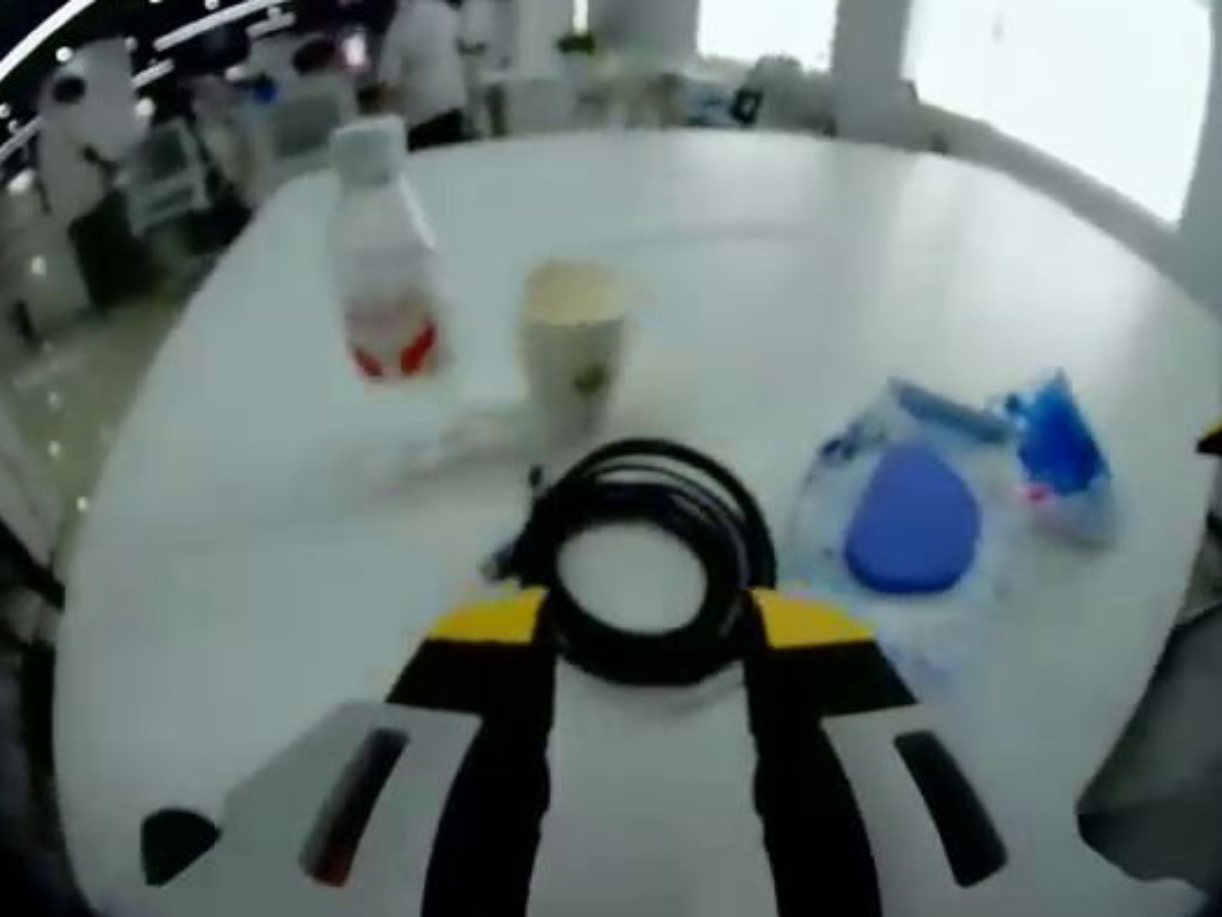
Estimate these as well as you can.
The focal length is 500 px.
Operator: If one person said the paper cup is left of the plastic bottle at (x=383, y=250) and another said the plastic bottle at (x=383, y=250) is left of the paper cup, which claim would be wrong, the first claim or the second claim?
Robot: the first claim
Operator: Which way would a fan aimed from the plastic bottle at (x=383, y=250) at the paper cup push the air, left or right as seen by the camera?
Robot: right
